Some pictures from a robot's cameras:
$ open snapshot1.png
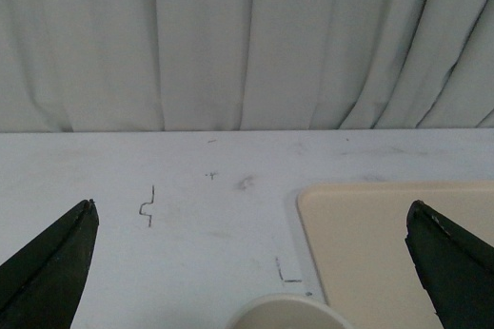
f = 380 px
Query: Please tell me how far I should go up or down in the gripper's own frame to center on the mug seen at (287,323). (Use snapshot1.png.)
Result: down 7.4 inches
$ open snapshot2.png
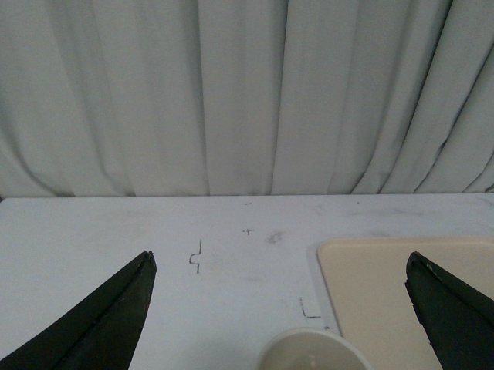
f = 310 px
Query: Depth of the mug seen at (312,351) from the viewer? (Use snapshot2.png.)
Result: 10.6 inches
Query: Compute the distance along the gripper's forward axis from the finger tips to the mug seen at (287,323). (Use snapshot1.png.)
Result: 3.3 inches
